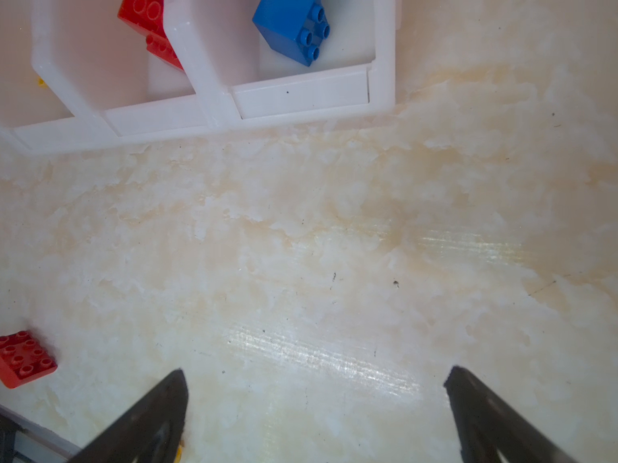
<question>Suppose a robot must pull the red lego at pixel (19, 360), not push it, so it lines up with the image centre. Which side of the red lego at pixel (19, 360) should the gripper hold, right or left?</question>
<answer>right</answer>
<question>Assuming identical actual sizes, which would cover fewer pixels: the red lego at pixel (19, 360) or the blue square plastic brick at pixel (290, 22)?</question>
<answer>the red lego</answer>
<question>To spot the red lego at pixel (19, 360) near the beginning of an edge-to-edge sweep of the photo, should the sweep begin at the left or right edge?</question>
<answer>left</answer>
